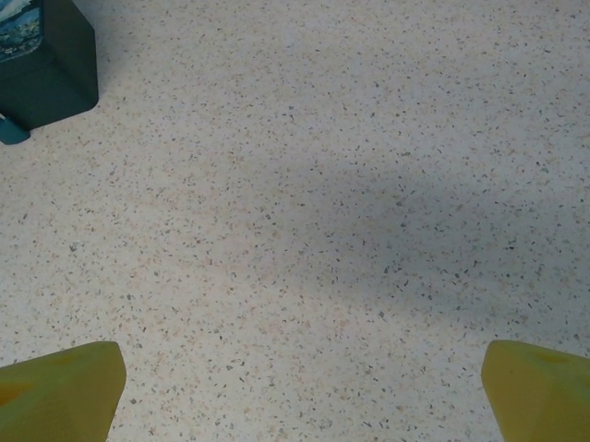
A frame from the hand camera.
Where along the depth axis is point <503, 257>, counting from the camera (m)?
0.248 m.
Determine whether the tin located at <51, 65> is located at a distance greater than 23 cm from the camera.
Yes.
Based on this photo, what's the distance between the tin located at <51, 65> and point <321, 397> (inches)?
13.5 in.
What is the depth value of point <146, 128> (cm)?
33.8 cm.
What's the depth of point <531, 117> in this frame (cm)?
28.5 cm.
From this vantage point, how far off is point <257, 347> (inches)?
9.8 in.
